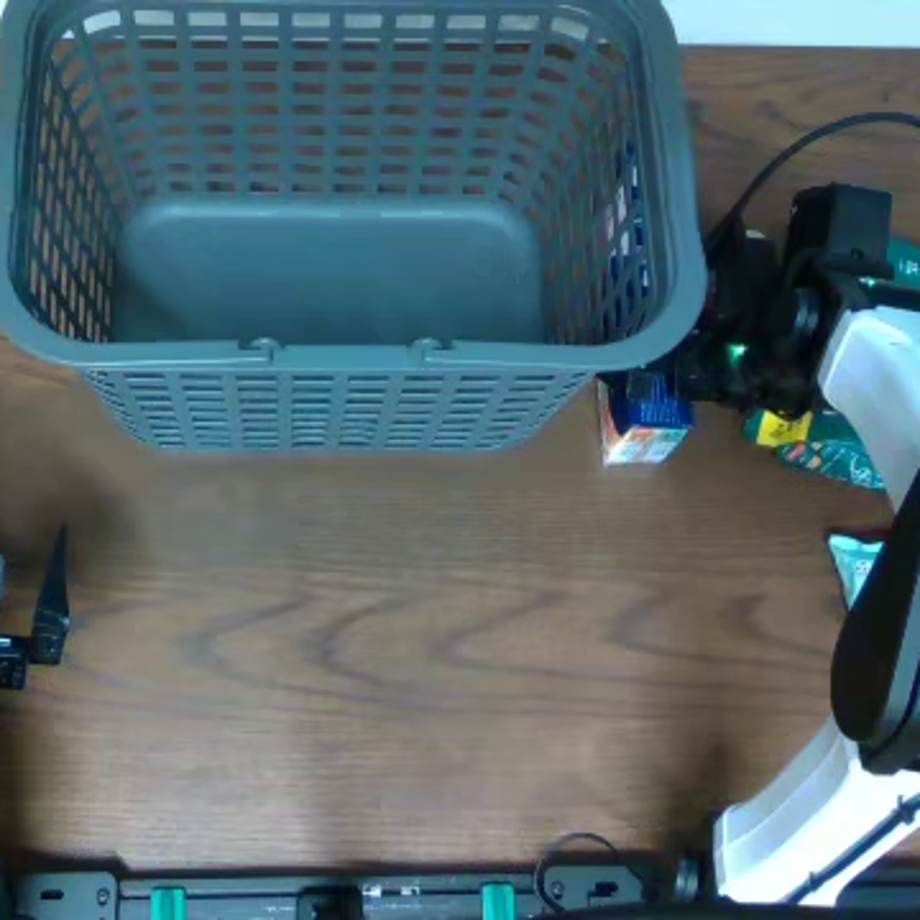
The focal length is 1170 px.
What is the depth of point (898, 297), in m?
0.653
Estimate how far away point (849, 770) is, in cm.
53.9
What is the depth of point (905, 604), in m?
0.483
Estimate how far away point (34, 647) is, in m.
0.736
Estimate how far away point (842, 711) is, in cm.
52.6
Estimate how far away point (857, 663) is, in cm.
51.9
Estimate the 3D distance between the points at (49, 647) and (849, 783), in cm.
45.7
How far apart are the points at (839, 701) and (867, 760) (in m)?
0.027
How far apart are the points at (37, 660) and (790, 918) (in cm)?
48.0
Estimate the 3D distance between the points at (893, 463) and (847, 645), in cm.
9.9
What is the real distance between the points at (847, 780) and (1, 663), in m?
0.464
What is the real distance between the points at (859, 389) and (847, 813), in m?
0.218
